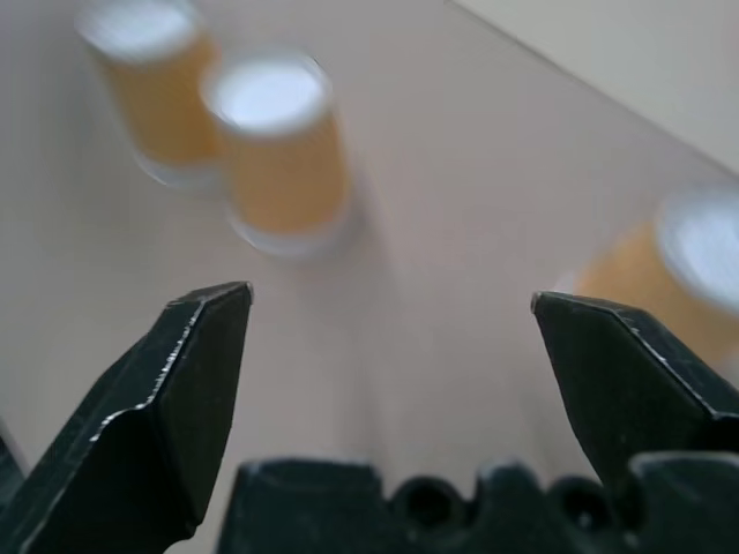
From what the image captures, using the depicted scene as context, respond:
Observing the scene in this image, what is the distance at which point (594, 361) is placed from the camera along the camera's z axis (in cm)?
8.1

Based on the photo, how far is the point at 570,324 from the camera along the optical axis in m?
0.089

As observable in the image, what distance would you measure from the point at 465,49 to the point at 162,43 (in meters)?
0.233

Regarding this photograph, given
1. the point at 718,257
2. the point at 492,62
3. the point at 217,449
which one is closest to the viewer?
the point at 217,449

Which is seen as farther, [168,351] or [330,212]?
[330,212]

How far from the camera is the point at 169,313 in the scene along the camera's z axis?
0.074 m

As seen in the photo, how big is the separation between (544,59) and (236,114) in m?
0.265

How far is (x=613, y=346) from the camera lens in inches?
2.94

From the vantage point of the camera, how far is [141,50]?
0.210m

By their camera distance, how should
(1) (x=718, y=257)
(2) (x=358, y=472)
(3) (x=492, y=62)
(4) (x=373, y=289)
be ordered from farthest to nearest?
1. (3) (x=492, y=62)
2. (4) (x=373, y=289)
3. (1) (x=718, y=257)
4. (2) (x=358, y=472)

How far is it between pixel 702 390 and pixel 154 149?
27.5 centimetres

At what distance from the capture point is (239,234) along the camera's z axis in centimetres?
26.1

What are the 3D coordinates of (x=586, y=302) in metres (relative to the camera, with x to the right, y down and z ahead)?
(0.041, 0.006, 0.084)

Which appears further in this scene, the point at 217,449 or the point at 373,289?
the point at 373,289

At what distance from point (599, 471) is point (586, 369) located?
0.057 ft

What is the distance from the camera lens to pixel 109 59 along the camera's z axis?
0.212 metres

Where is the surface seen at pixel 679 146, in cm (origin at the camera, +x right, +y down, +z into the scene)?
(21.5, -8.6, 30.9)

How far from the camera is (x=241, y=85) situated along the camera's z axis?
0.198 metres

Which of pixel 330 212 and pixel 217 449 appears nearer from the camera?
pixel 217 449

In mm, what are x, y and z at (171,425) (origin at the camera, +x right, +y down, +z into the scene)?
(-25, 20, 61)

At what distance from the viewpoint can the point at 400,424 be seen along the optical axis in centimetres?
21.4

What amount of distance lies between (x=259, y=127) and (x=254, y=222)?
73 millimetres

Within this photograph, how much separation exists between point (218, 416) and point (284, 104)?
0.150 meters
